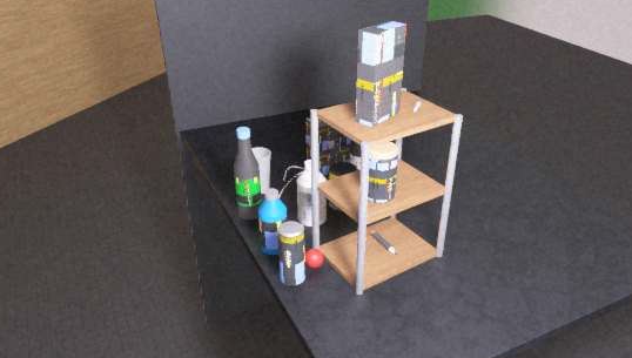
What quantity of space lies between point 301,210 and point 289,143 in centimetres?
45.0

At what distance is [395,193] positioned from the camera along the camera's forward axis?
3.659 feet

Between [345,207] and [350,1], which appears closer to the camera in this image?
[345,207]

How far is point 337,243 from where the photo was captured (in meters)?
1.24

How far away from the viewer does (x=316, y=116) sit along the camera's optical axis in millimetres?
1064

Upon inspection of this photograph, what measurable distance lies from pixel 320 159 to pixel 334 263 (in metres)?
0.34

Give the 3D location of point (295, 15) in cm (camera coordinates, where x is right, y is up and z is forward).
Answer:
(-6.5, 53.1, 178.4)

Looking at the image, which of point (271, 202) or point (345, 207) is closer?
point (345, 207)

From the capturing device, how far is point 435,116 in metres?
1.04

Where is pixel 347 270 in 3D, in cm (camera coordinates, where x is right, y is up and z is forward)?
(6.7, -19.9, 115.9)

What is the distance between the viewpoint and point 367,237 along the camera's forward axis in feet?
4.14

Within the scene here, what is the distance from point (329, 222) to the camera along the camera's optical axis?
133.7 centimetres

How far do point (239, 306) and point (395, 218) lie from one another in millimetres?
1150

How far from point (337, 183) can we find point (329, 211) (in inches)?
9.44

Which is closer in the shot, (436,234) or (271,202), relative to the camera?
(271,202)

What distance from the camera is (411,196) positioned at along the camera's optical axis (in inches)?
43.42

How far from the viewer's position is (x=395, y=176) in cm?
106.1

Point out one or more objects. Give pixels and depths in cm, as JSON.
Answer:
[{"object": "jar", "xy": [382, 173], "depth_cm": 103.9}, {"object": "bottle", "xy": [247, 177], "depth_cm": 129.2}, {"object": "box", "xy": [380, 72], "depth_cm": 95.8}]
